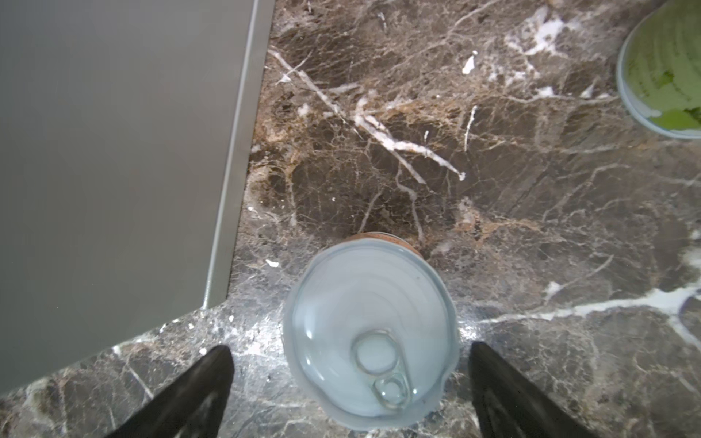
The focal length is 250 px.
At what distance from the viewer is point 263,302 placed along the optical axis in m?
0.18

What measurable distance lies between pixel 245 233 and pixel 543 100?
214 millimetres

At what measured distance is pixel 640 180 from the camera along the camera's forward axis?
143 millimetres

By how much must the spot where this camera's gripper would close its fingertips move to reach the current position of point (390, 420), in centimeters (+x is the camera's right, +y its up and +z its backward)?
(1.8, -3.0, -0.9)

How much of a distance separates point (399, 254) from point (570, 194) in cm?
12.5

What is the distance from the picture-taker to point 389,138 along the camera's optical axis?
16.6 centimetres

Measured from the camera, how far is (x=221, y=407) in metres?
0.09

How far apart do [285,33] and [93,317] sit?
7.51 inches

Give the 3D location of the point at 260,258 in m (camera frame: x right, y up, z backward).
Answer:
(-0.065, -0.028, -0.178)

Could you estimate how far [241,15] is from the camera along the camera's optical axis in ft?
0.51

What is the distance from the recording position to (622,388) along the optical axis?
0.462ft

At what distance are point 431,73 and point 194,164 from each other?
0.16m

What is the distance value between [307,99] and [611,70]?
18.8 cm

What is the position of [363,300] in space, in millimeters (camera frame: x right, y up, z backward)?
(6, -33, -105)

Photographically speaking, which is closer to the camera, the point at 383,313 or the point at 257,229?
the point at 383,313

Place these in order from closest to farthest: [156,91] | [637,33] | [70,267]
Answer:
[70,267], [156,91], [637,33]

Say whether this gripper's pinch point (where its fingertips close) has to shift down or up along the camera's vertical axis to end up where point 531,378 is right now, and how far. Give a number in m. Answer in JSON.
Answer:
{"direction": "down", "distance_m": 0.041}

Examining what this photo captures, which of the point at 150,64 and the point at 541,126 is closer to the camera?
the point at 150,64

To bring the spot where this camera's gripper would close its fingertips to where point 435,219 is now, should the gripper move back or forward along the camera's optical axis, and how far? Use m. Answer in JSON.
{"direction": "forward", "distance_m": 0.066}

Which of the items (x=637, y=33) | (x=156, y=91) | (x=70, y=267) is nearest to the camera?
(x=70, y=267)

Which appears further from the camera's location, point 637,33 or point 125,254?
point 637,33

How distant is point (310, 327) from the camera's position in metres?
0.11

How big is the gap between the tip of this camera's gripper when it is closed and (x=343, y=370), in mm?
18

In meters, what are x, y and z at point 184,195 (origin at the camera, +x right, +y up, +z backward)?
(-0.091, 0.011, -0.134)

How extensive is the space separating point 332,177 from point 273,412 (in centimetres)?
16.1

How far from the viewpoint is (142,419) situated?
60mm

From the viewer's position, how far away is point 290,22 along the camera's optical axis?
7.06 inches
